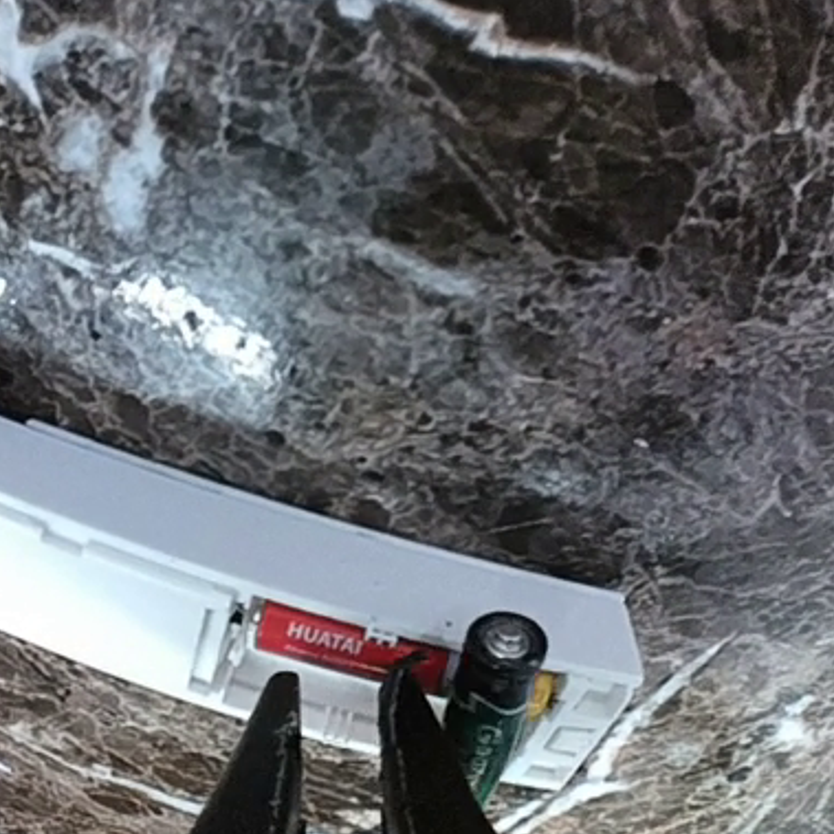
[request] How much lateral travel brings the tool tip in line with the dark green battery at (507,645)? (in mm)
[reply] 20mm to the right, more or less.
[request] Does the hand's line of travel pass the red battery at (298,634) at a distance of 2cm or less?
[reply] yes
